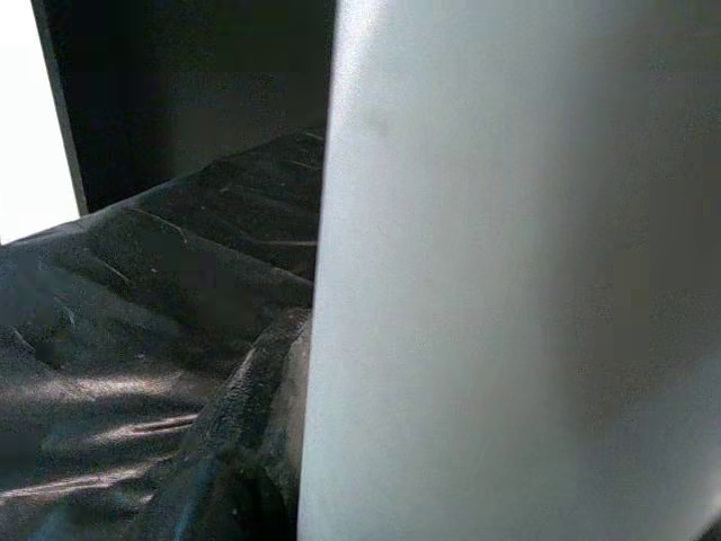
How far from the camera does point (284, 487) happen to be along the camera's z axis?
0.06 metres

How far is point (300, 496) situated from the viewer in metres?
0.06

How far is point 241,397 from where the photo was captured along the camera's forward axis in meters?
0.07

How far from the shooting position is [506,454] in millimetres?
55

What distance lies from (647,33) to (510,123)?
14 mm

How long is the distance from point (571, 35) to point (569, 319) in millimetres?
28

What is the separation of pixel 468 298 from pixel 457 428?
1.6 centimetres

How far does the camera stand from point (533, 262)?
0.05 m

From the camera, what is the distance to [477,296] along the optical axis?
1.98 inches

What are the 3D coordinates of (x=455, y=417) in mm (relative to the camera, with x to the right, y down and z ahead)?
(11, 17, 54)

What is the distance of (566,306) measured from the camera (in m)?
0.05

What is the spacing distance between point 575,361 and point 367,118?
3.5cm

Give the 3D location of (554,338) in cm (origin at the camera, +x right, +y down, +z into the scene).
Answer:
(2.1, 0.7, 5.0)

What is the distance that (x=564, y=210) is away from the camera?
46 mm

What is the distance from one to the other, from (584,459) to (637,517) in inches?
0.49

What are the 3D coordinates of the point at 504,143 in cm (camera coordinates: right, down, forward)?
(1.4, -1.3, 4.6)

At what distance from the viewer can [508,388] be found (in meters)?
0.05
